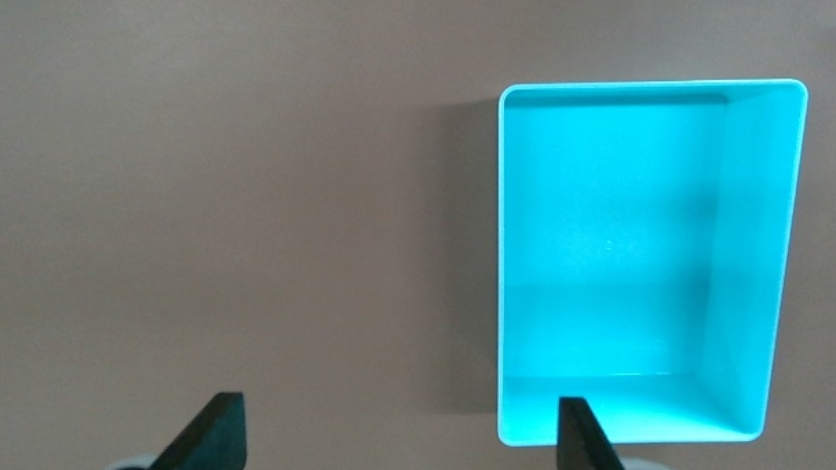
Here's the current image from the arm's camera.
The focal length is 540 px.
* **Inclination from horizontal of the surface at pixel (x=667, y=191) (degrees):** 0
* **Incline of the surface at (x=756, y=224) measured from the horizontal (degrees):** 85
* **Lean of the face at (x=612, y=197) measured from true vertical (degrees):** 90
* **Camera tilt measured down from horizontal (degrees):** 74
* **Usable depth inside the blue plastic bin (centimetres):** 9.4
